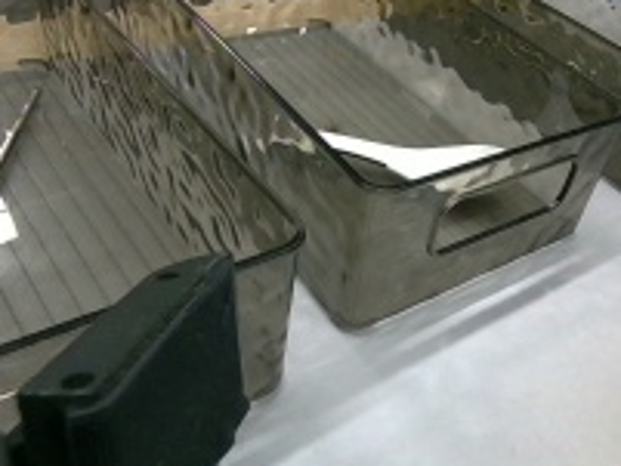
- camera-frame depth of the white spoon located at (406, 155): 14 inches
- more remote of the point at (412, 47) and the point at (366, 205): the point at (412, 47)
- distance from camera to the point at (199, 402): 3 inches
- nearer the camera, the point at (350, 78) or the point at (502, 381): the point at (502, 381)
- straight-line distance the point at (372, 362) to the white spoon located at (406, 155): 5 inches
